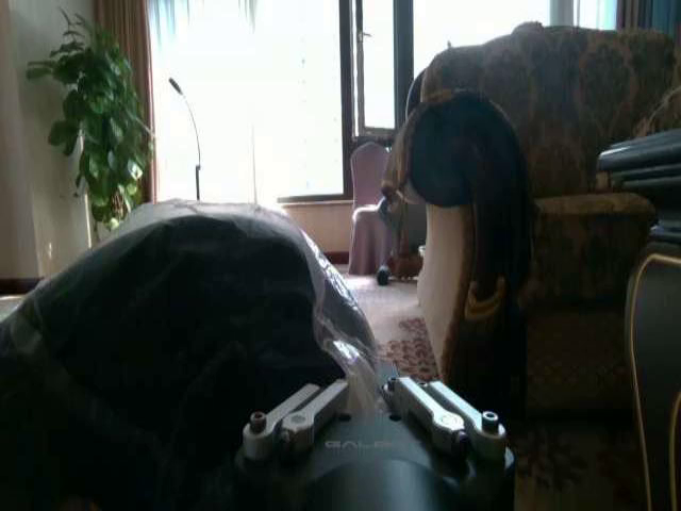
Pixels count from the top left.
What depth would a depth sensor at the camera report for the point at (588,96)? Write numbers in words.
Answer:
four feet
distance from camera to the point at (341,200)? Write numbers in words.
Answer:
eleven feet
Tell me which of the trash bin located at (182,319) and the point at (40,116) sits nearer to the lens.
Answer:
the trash bin located at (182,319)
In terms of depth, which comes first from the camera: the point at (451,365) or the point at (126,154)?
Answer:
the point at (451,365)
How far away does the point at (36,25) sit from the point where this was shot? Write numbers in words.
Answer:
nine feet
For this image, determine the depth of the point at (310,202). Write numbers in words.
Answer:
eleven feet
